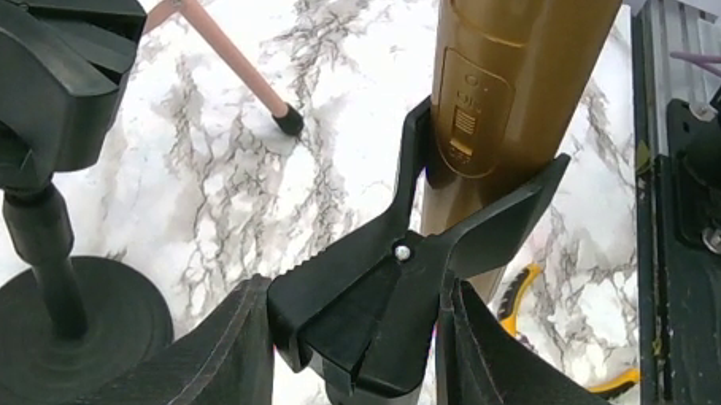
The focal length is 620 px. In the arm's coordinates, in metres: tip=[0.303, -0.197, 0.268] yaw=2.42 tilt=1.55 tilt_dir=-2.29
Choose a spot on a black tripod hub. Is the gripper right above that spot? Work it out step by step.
Black tripod hub: pixel (43, 54)
Going straight down, the gripper lands at: (358, 296)
Offset right in the picture ≈ -0.094 m
Offset up in the picture ≈ 0.069 m
Picture right, in the arm's axes = (cos(yaw), sin(yaw)) = (cos(2.42), sin(2.42)) = (-0.751, 0.661)
Picture up, in the arm's axes = (-sin(yaw), cos(yaw)) = (-0.661, -0.751)
Move = offset right × picture right + offset up × picture up = -0.094 × (-0.751, 0.661) + 0.069 × (-0.661, -0.751) = (0.025, -0.114) m
New position = tip + move = (0.303, -0.197) + (0.025, -0.114) = (0.328, -0.311) m
Distance to move = √(0.025² + (-0.114)²) = 0.117 m
Lined up (within 0.02 m)? 0.117 ≥ 0.02, so no
